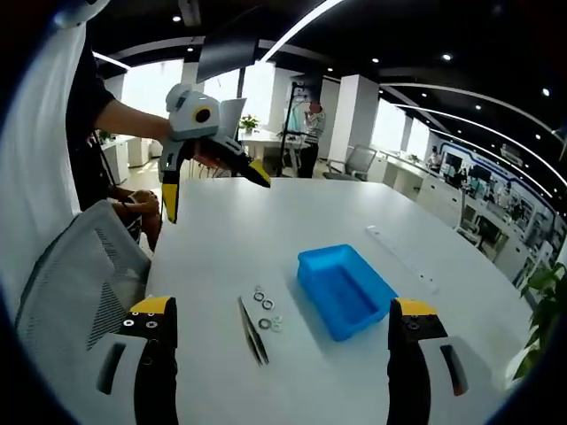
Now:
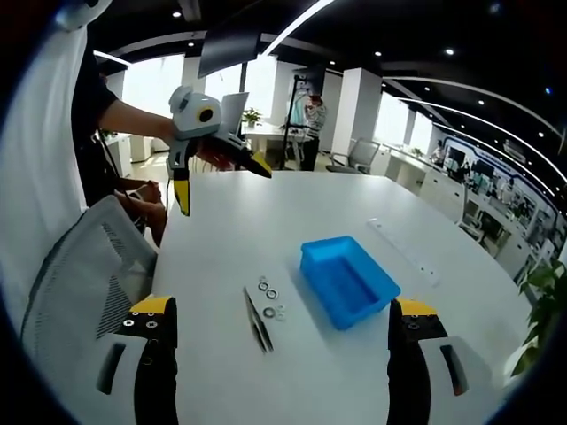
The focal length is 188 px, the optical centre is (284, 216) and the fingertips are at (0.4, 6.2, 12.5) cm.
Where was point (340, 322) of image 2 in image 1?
[338, 333]
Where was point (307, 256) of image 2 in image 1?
[304, 265]
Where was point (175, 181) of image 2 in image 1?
[164, 184]
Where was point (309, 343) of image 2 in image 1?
[306, 355]
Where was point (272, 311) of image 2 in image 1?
[268, 322]
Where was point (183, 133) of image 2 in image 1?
[179, 133]
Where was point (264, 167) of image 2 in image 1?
[261, 175]
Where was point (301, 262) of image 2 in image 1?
[298, 271]
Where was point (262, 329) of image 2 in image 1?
[257, 341]
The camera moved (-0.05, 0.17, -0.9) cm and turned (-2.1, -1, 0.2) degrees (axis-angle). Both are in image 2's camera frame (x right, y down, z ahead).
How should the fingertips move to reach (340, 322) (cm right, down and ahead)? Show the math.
Same point in image 1: (338, 333)
Lens distortion: too large to triangulate
Depth by eye: about 23.7 cm
Right of the camera: about 8.3 cm
Down from the camera: about 15.7 cm
Offset = (right, down, depth) - fingertips = (8.3, 15.7, 23.7) - (0.4, 6.2, 12.5) = (7.9, 9.5, 11.2) cm
Between the fingers? no
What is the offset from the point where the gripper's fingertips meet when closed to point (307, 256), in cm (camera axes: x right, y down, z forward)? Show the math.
Same point in image 1: (304, 265)
Lens distortion: small
Without the rotation = (304, 265) rotated by (2.1, 1, -0.2) degrees = (307, 258)
Shift in y = 258 - 256 = 2 px, too small to triangulate
Depth by eye: about 31.9 cm
Right of the camera = (x - centre x) * depth / focal length = (307 - 284) * 31.9 / 188 = 3.9 cm
Down from the camera = (y - centre y) * depth / focal length = (256 - 216) * 31.9 / 188 = 6.8 cm
Offset = (right, down, depth) - fingertips = (3.9, 6.8, 31.9) - (0.4, 6.2, 12.5) = (3.5, 0.6, 19.4) cm
Between the fingers? no
